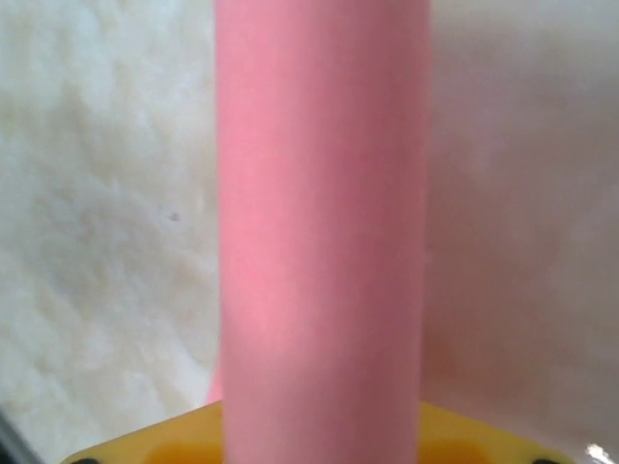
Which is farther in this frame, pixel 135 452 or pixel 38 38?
pixel 38 38

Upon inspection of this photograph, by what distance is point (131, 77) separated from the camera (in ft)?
0.641

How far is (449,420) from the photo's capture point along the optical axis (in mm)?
74

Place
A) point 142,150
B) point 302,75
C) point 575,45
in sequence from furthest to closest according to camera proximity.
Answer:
point 142,150 > point 575,45 > point 302,75

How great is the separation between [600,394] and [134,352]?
0.177 metres

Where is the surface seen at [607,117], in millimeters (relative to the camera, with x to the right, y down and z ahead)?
(61, -23, 96)

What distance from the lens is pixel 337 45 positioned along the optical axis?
45 mm

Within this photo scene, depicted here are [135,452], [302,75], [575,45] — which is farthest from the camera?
[575,45]

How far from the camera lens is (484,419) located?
0.116m

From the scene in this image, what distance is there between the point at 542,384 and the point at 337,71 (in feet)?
0.309

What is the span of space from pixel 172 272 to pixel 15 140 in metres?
0.153

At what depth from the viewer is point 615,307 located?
0.097 metres

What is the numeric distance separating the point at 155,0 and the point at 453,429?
0.596 feet

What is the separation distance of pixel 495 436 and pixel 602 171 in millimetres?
61

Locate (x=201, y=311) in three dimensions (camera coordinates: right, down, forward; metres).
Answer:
(-0.040, 0.030, 0.180)

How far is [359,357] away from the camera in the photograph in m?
0.047

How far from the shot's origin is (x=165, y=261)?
0.625 feet

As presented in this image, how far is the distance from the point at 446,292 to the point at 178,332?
11.3 centimetres

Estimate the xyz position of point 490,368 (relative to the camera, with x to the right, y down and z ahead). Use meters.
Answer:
(0.043, 0.033, 0.114)

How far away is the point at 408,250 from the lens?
49mm

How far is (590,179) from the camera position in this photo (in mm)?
98

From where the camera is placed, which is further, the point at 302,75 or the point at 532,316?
the point at 532,316

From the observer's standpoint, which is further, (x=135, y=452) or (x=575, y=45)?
(x=575, y=45)
